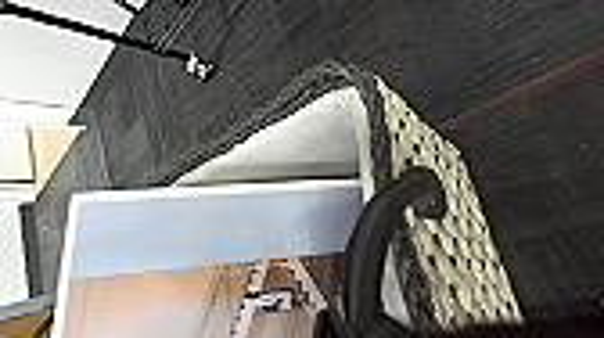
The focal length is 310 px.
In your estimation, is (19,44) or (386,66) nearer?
(386,66)

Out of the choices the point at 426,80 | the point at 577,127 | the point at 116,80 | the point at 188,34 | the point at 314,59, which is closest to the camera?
the point at 577,127

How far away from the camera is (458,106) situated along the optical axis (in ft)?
2.02

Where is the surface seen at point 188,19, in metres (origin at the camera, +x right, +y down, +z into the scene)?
(-0.388, -0.565, 1.162)

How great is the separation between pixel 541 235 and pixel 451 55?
368 millimetres

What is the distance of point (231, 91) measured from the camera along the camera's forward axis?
104.7 cm

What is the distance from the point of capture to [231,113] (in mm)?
1051

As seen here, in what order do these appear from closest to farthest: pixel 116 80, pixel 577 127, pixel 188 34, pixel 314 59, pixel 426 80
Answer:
pixel 577 127 → pixel 426 80 → pixel 314 59 → pixel 188 34 → pixel 116 80

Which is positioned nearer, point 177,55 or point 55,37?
point 177,55

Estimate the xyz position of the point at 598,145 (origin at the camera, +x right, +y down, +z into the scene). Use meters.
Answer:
(0.480, -0.041, 0.489)

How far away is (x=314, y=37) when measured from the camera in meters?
0.83

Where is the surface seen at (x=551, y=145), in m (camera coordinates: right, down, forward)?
(0.437, -0.044, 0.526)

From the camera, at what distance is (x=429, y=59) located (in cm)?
64.7

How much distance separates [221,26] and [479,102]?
2.773ft

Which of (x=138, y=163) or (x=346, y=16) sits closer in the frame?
(x=346, y=16)

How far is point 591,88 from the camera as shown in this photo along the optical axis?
1.616 feet

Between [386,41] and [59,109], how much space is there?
1733mm

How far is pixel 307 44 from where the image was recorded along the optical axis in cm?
84.3

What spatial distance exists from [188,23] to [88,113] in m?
1.00

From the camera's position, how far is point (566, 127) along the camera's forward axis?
20.24 inches

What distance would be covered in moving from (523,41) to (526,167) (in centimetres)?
22.1

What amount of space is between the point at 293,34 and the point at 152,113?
811mm

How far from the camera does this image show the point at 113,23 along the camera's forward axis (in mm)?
1293
